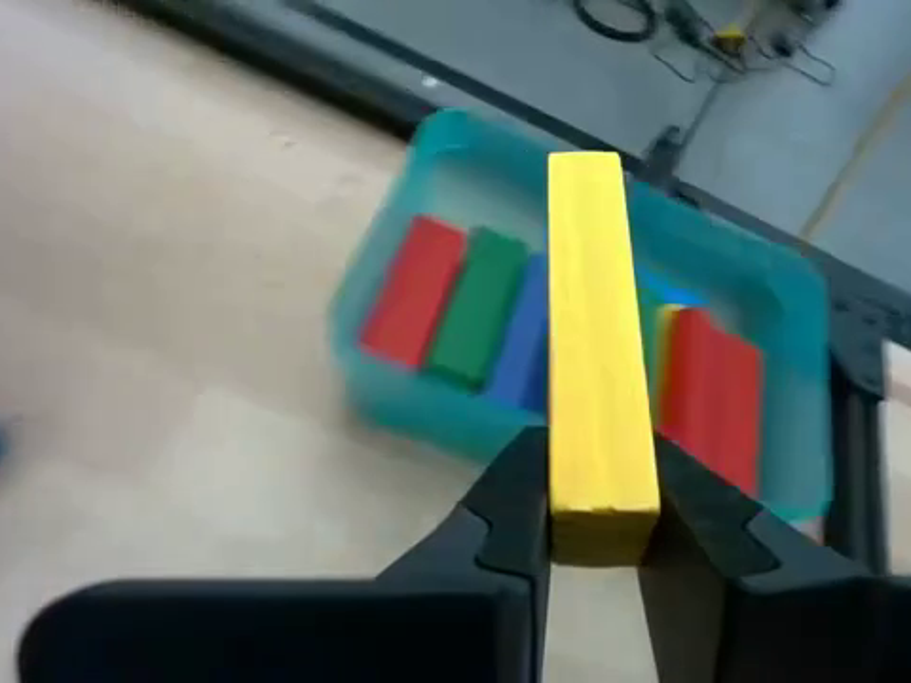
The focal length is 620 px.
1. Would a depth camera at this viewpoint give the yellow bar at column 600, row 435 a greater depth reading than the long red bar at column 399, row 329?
No.
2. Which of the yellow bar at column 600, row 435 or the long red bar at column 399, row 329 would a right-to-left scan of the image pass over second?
The long red bar.
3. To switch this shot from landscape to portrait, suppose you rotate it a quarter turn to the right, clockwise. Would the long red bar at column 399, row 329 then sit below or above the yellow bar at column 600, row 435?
Above.
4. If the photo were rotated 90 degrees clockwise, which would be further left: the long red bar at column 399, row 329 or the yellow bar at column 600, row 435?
The yellow bar.
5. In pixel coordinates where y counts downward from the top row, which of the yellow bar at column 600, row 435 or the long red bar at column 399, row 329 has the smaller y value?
The long red bar.
